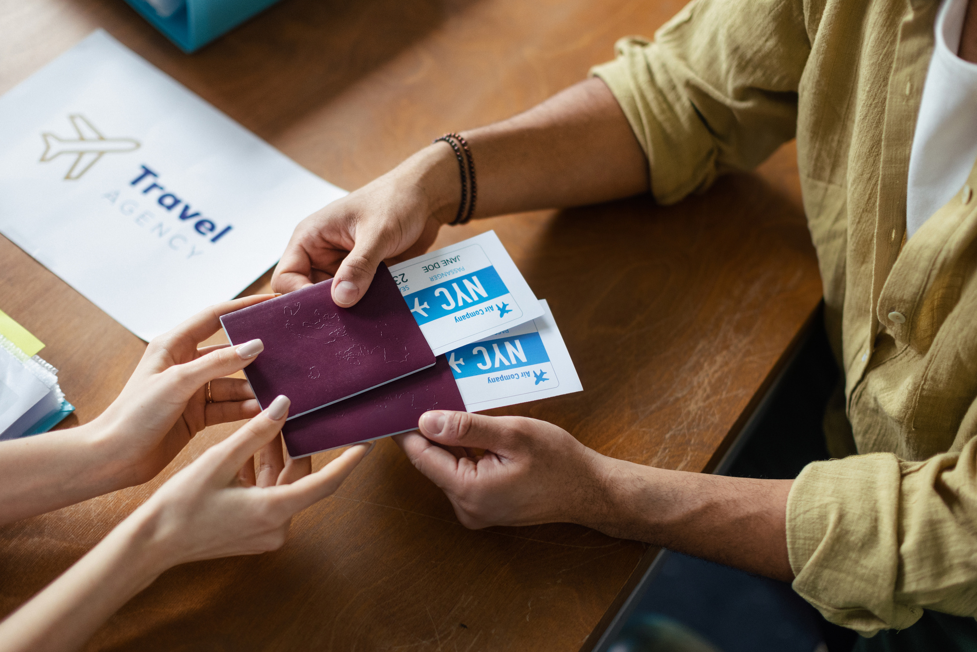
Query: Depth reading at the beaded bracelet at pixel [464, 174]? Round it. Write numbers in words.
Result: Twenty-six inches
